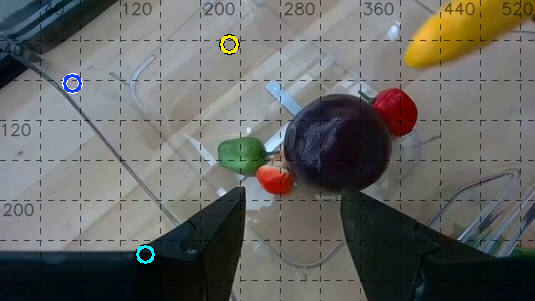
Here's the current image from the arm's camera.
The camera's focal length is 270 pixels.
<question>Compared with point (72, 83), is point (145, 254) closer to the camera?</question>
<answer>Yes.</answer>
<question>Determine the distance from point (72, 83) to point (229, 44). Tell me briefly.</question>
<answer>approx 15.1 centimeters</answer>
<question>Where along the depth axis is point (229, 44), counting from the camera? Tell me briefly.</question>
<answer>Roughly 24.0 centimeters.</answer>
